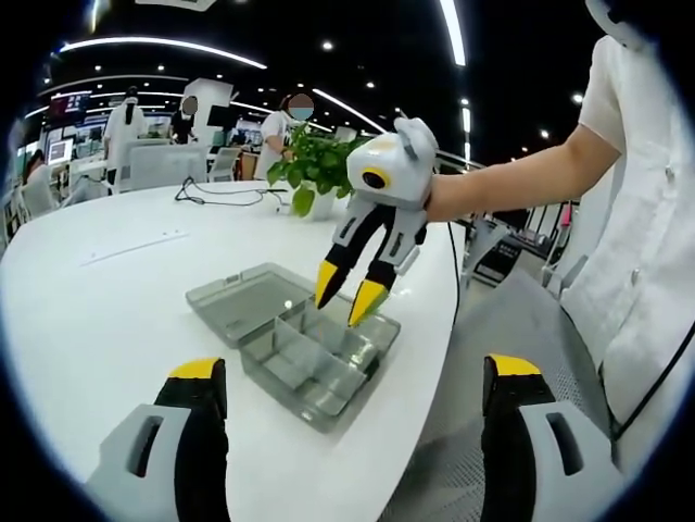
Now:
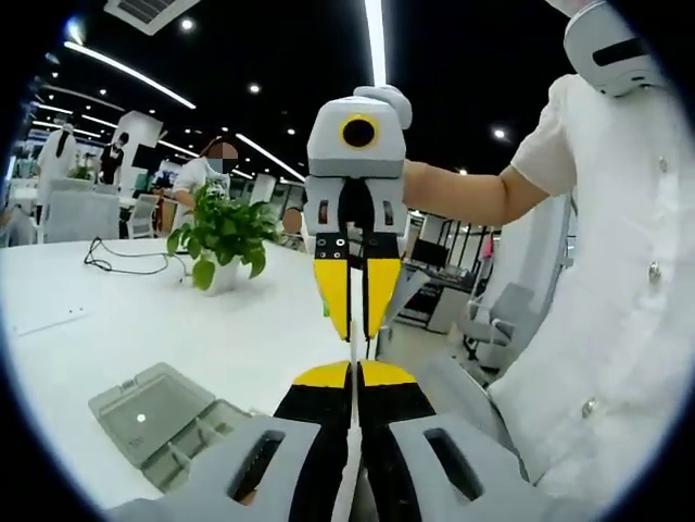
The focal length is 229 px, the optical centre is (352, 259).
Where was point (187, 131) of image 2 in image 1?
[260, 89]
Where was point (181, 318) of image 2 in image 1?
[283, 235]
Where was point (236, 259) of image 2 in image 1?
[334, 190]
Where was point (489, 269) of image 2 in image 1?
[565, 238]
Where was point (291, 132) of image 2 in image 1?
[370, 85]
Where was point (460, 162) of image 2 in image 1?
[542, 124]
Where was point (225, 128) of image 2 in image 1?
[300, 85]
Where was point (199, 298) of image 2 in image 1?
[297, 223]
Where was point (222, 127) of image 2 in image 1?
[297, 84]
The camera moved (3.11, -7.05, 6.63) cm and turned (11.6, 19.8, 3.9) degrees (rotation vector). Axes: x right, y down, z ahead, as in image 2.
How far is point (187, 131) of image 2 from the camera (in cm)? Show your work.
Match in image 1: (260, 89)
Lens distortion: too large to triangulate
Depth by eye ≈ 385.2 cm
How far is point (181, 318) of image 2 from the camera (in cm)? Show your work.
Match in image 1: (283, 235)
Lens distortion: too large to triangulate
Depth by eye ≈ 40.6 cm
